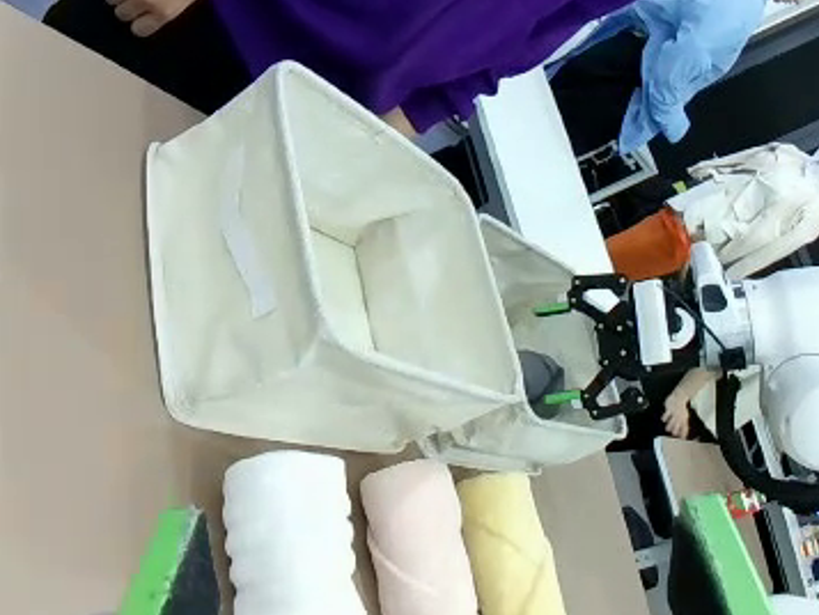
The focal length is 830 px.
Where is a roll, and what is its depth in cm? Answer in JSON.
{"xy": [420, 561], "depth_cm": 60.0}
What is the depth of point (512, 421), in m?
0.742
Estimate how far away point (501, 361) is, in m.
0.711
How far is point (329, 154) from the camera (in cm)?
65.5
